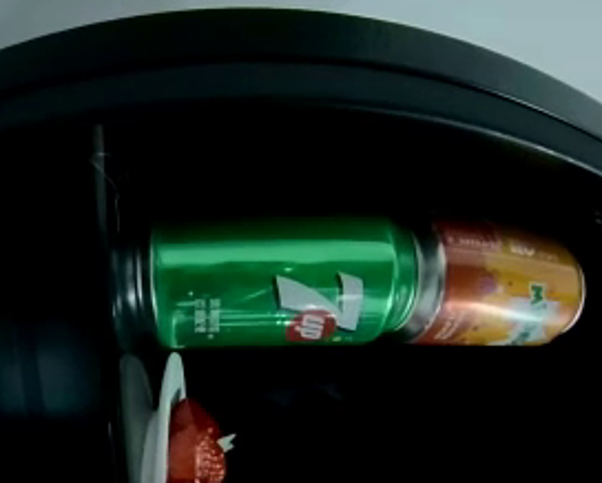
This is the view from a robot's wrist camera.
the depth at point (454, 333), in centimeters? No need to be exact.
I'd say 15 centimeters.

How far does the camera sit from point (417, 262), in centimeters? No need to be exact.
It's 14 centimeters away.

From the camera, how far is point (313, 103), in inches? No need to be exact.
That's 4 inches.

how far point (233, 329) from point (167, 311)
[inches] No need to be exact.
Somewhere around 1 inch.

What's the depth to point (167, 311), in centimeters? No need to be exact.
Maybe 11 centimeters.

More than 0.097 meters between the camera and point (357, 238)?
yes

